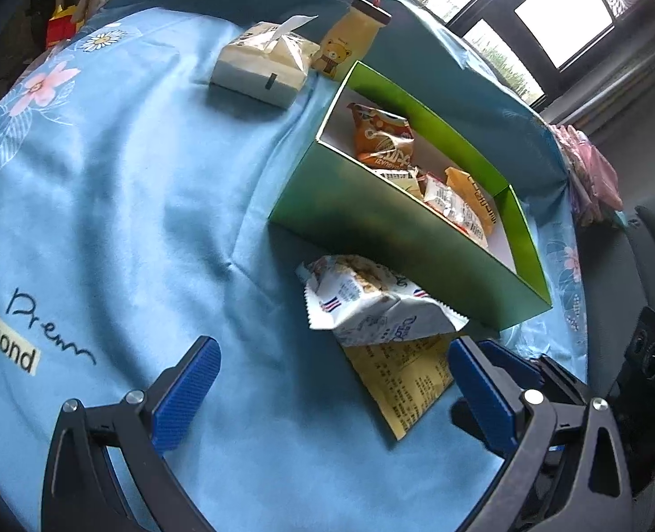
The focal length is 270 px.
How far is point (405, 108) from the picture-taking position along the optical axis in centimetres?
27.0

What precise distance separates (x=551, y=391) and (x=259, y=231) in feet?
0.75

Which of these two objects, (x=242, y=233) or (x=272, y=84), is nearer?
(x=242, y=233)

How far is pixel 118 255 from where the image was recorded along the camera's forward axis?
0.11 m

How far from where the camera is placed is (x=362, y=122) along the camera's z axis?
246mm

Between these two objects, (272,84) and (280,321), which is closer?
(280,321)

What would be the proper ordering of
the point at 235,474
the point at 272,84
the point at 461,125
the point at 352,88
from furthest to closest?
1. the point at 461,125
2. the point at 352,88
3. the point at 272,84
4. the point at 235,474

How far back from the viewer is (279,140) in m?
0.22

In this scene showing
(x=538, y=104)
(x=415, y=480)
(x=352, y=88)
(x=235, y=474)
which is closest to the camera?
(x=235, y=474)

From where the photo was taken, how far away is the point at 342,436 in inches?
5.19

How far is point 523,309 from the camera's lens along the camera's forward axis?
0.21 metres

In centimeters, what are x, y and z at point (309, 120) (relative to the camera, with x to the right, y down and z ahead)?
(-1.9, -14.9, 25.1)

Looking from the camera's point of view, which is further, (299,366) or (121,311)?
(299,366)

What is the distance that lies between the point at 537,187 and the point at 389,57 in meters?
0.51

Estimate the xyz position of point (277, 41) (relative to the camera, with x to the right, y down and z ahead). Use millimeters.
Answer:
(-51, -217, 195)

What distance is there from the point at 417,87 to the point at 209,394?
1.812 feet

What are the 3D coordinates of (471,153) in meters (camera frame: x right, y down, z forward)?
(0.184, -0.145, 0.295)

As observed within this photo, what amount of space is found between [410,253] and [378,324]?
6.7 cm

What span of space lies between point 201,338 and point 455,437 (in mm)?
193

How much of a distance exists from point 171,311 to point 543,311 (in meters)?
0.31

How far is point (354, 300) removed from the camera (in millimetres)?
121

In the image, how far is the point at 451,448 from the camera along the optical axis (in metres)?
0.16

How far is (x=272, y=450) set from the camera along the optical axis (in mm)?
111
